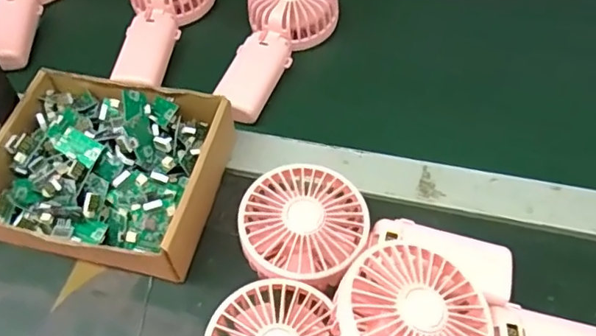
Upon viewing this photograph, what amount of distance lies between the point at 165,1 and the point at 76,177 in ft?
0.740

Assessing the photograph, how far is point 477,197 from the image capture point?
425 millimetres

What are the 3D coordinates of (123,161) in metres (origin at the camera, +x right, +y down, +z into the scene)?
(-0.127, -0.005, 0.398)

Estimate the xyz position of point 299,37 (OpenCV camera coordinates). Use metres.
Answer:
(0.002, -0.124, 0.520)

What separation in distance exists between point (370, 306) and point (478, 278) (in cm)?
10.1

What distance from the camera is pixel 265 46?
0.499 m

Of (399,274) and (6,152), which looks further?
(6,152)

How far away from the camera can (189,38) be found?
1.798 ft

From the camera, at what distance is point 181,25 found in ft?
1.795

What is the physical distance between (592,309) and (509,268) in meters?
0.064

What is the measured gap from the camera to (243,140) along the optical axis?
461 mm

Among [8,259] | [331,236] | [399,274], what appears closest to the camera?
[399,274]

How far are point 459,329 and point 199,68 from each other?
14.10 inches

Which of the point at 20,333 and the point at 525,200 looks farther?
the point at 525,200

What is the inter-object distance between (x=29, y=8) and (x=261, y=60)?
0.833 ft

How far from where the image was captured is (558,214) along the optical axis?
419 millimetres

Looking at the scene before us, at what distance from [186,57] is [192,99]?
131 millimetres

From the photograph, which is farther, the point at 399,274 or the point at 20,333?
the point at 20,333

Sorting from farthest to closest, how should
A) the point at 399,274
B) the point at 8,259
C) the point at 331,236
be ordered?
1. the point at 8,259
2. the point at 331,236
3. the point at 399,274

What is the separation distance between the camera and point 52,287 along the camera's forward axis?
1.292 feet

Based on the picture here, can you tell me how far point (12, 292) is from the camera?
0.392 meters

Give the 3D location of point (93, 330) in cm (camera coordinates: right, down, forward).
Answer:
(-14.2, 11.2, 37.7)

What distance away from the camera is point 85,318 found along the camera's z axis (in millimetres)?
381
